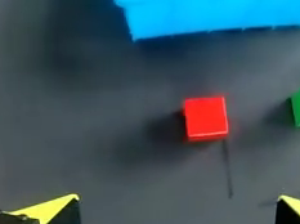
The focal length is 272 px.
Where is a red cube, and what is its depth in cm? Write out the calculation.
Location: (204, 116)
Edge pixels: (203, 98), (207, 140)
Apparent span = √((207 − 203)² + (140 − 98)²) = 42 px
True span ≈ 3.2 cm
Distance = focal length × true span / apparent span = 272 × 3.2 / 42 = 20.7 cm
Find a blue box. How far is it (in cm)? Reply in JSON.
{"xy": [236, 17], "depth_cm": 23.0}
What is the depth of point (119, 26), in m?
0.255
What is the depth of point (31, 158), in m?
0.216
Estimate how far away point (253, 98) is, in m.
0.235
